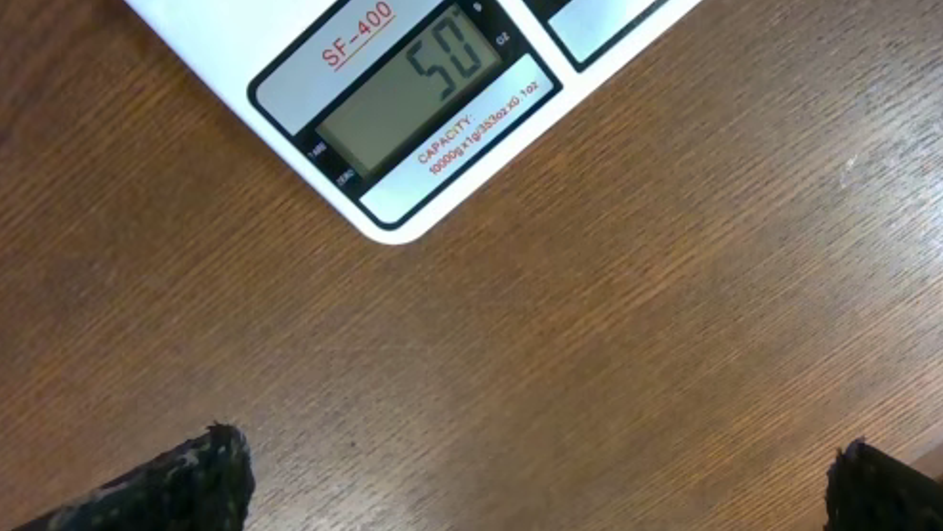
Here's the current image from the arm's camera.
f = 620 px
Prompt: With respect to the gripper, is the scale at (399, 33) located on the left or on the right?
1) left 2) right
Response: 1

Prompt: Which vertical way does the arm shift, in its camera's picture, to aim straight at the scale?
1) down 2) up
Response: 2

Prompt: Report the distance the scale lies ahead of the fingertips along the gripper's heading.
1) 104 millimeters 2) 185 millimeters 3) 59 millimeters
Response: 1

